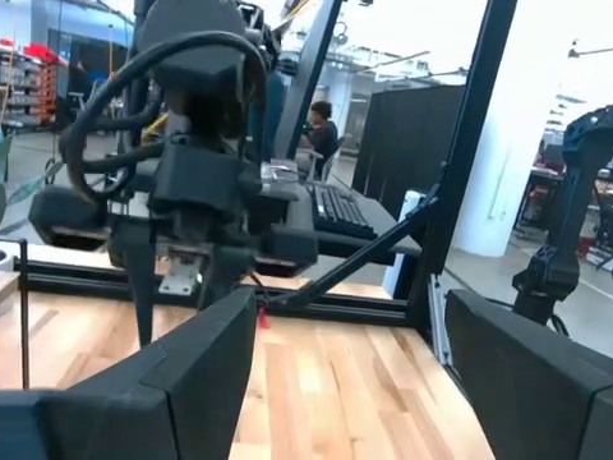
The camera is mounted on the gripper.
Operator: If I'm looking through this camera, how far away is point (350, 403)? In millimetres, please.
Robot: 503
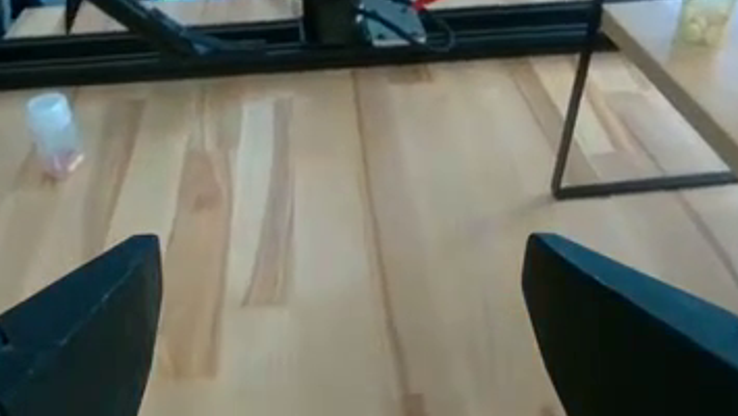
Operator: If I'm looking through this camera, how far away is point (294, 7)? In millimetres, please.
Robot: 703
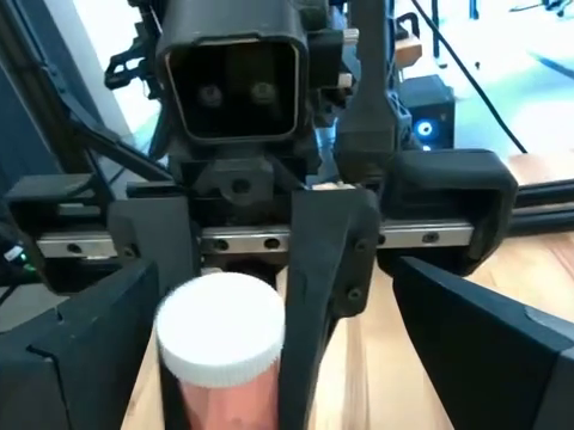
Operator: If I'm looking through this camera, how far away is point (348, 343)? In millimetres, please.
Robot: 380
